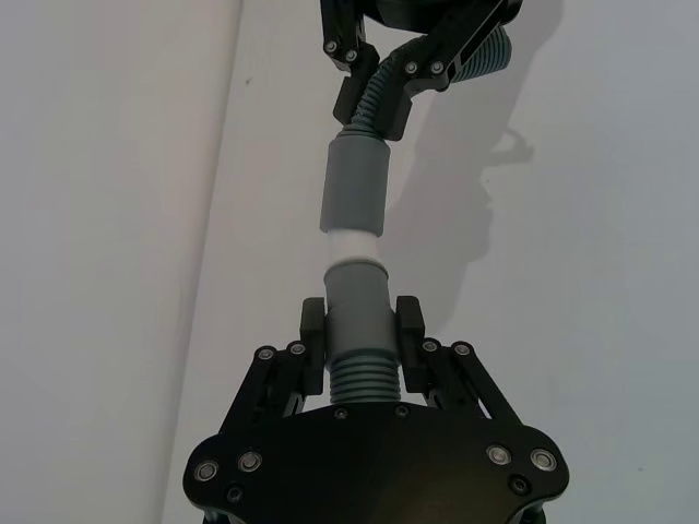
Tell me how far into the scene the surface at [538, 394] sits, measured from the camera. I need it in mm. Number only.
209
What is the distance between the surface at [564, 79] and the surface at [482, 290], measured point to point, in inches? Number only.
6.7
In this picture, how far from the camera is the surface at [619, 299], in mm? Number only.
213
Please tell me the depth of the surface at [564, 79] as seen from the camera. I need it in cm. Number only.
29.8
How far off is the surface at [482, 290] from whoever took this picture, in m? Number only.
0.250
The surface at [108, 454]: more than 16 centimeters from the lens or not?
yes
